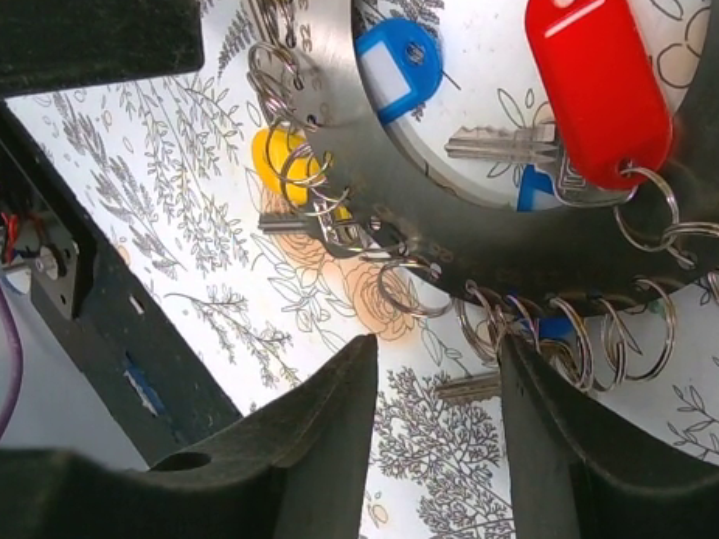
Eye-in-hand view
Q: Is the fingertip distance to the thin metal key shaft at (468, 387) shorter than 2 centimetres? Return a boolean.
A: False
